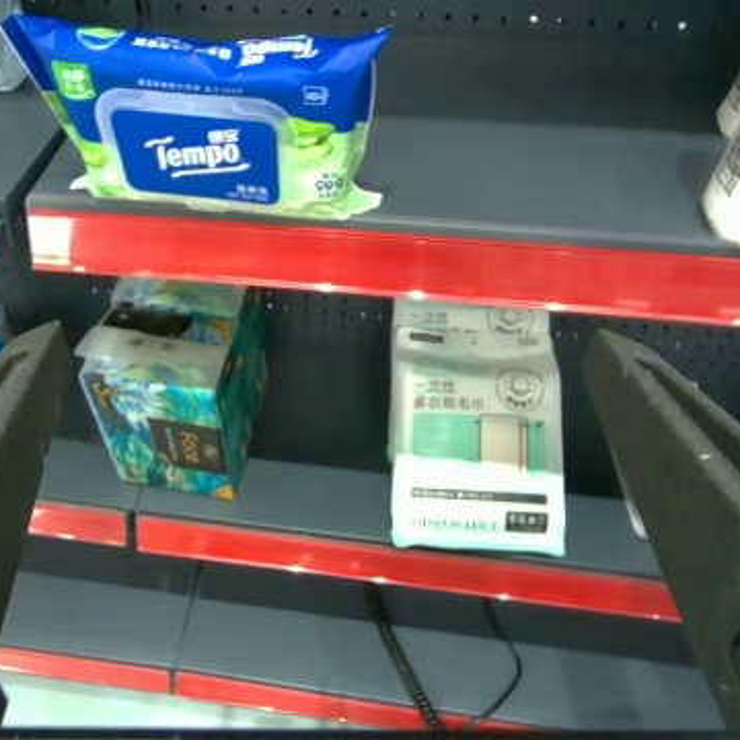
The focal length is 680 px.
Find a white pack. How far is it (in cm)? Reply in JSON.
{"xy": [477, 422], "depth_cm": 67.5}
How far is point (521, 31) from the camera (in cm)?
56.1
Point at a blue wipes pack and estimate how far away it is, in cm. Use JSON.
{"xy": [210, 114], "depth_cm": 34.9}
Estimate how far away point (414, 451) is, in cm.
67.1
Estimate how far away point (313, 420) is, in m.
0.77
